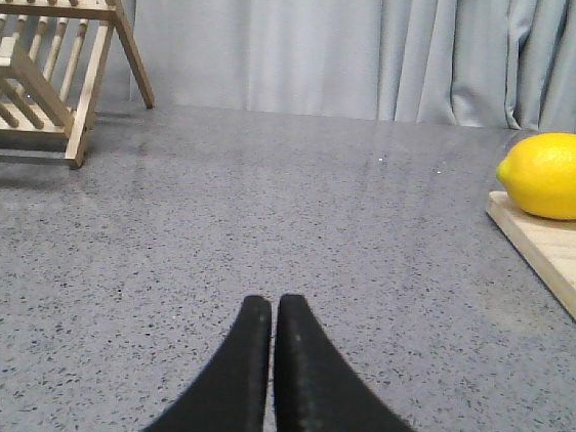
Query: Depth reading at point <274, 82>, in mm? Leave out the unit.
Result: 752
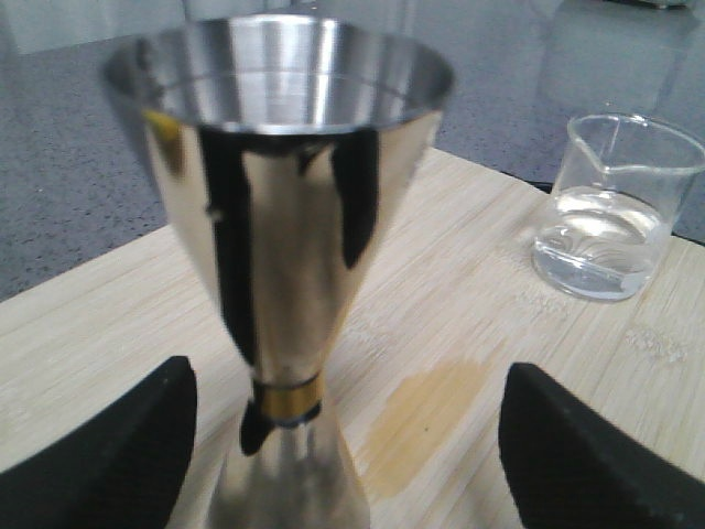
Query: Depth reading at the damp yellowish stain located at <424, 419>, in mm? Leave out the unit.
Result: 165
